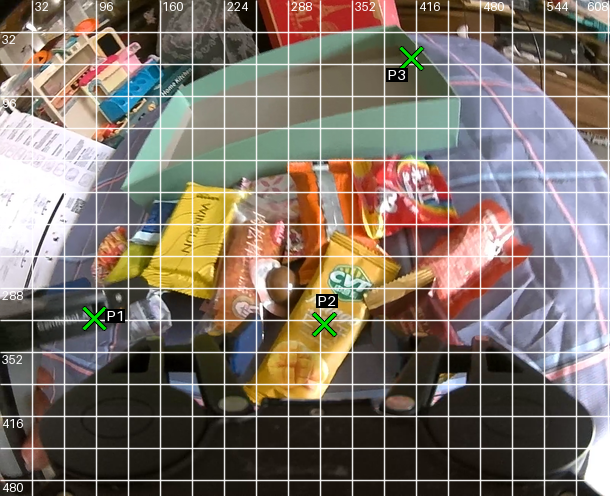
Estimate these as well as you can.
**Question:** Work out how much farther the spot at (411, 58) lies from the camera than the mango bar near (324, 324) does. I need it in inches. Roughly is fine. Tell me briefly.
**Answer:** 5 inches more distance.

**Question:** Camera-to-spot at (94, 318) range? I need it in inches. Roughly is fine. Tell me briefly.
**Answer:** Close to 5 inches.

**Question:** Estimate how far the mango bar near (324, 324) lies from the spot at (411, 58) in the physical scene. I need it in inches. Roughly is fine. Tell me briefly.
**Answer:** Close to 14 inches.

